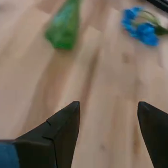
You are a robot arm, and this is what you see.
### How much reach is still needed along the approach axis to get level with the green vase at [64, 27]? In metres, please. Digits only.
0.193

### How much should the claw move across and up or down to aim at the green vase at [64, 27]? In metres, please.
0.068 left, then 0.052 up

